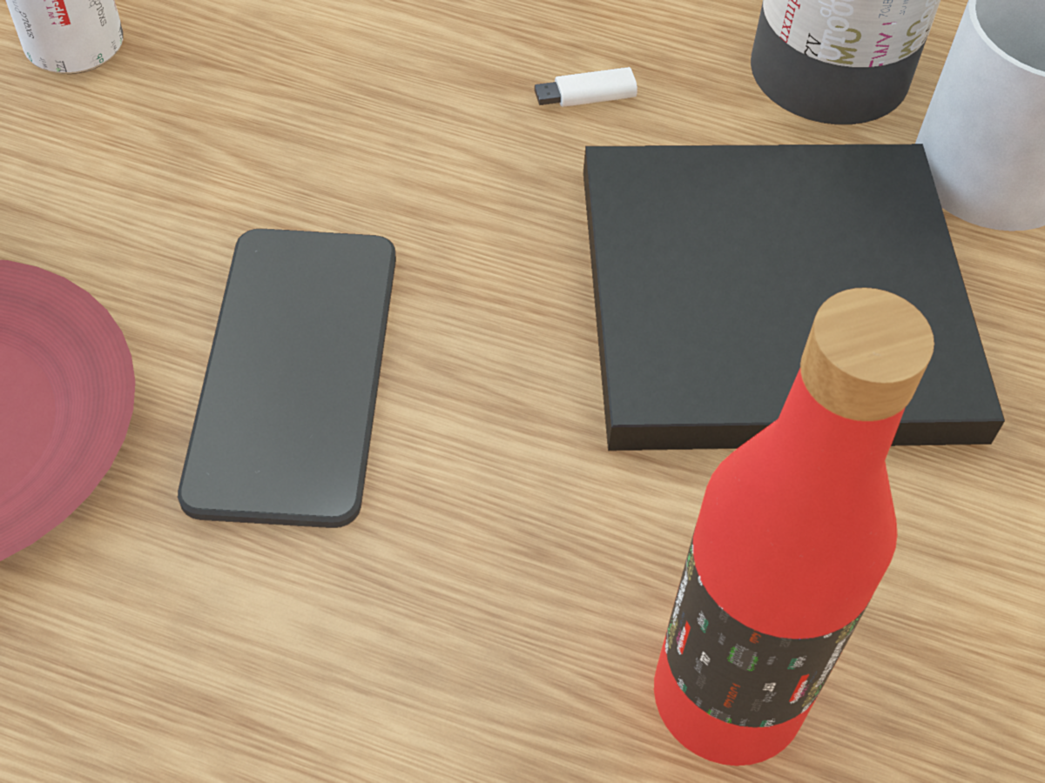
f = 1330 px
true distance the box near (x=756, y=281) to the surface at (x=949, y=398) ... 10.2 cm
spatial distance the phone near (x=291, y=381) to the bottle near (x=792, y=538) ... 28.2 cm
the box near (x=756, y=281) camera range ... 61.8 cm
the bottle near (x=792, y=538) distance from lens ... 38.1 cm
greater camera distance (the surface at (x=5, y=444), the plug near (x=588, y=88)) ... the plug near (x=588, y=88)
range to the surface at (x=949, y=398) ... 58.3 cm
